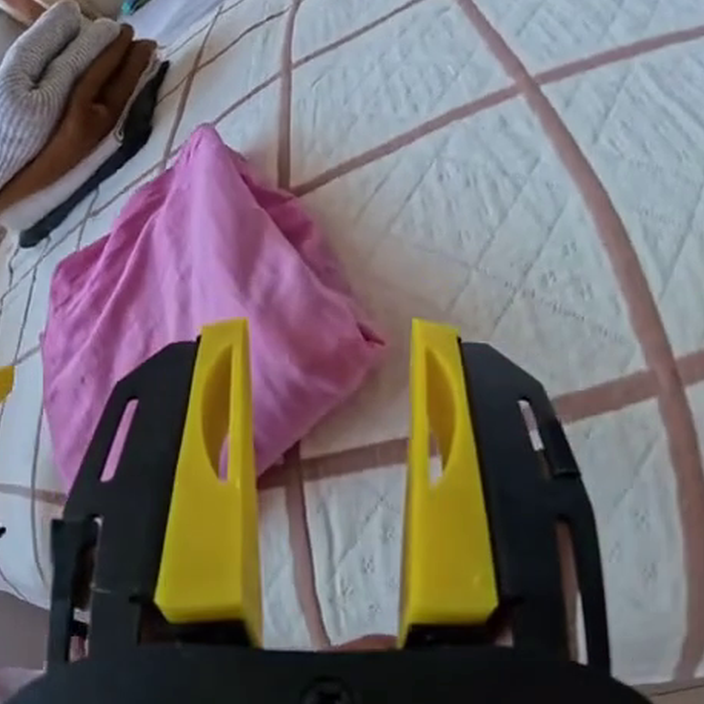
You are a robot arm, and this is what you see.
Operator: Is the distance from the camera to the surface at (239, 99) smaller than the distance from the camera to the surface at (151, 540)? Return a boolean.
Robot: false
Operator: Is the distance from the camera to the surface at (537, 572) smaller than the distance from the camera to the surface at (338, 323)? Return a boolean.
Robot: true
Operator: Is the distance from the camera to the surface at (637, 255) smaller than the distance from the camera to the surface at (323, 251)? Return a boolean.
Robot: true
